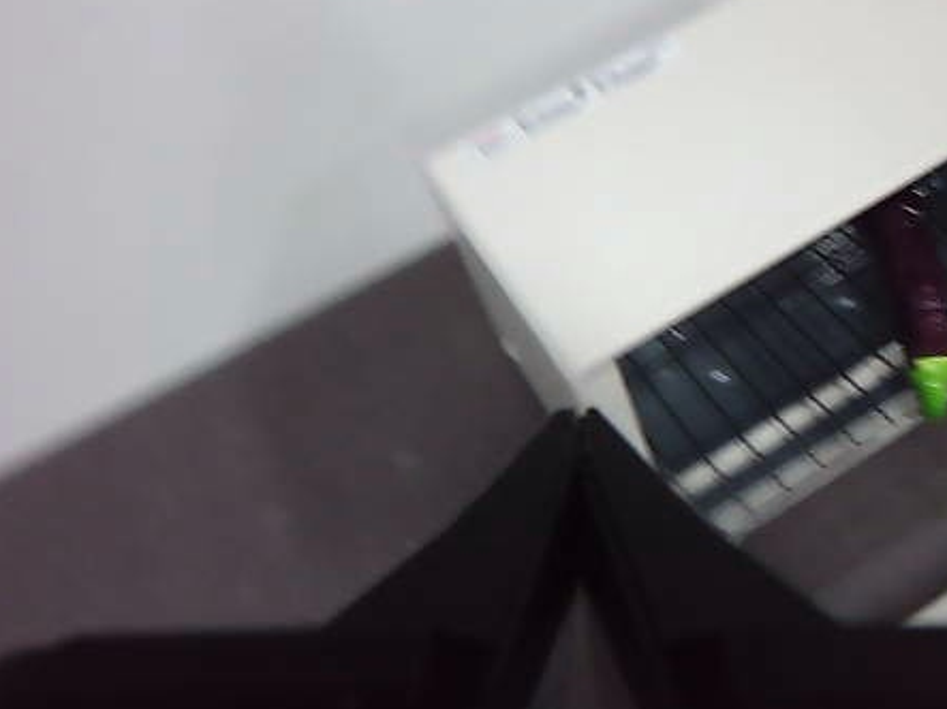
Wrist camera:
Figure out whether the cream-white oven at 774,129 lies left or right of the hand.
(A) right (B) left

A

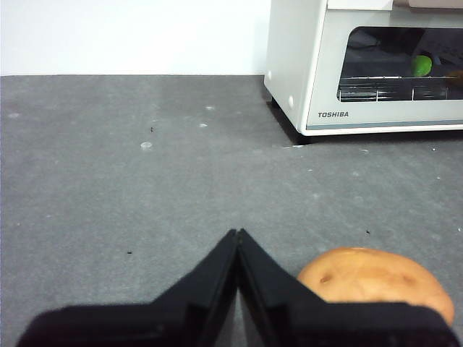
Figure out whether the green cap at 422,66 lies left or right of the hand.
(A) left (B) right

B

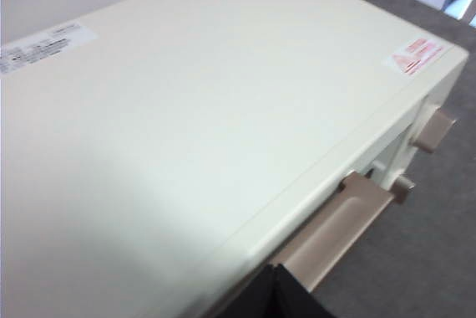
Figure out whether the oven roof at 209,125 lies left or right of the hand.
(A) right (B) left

B

